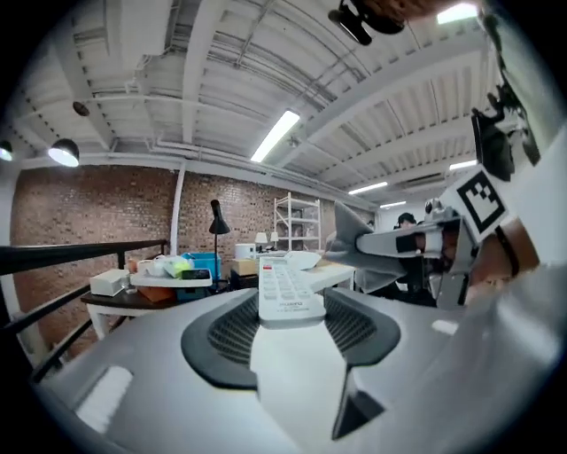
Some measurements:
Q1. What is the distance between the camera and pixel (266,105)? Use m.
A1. 1.57 meters

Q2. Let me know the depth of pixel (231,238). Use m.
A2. 2.61 meters

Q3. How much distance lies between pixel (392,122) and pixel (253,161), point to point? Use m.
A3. 2.68 meters

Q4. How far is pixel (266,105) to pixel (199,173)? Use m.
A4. 1.82 meters

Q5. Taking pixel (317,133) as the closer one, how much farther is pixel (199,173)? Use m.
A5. 0.58 meters

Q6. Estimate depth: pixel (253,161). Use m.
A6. 2.55 meters

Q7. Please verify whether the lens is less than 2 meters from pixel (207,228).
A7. no

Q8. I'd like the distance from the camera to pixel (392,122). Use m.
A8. 1.59 meters

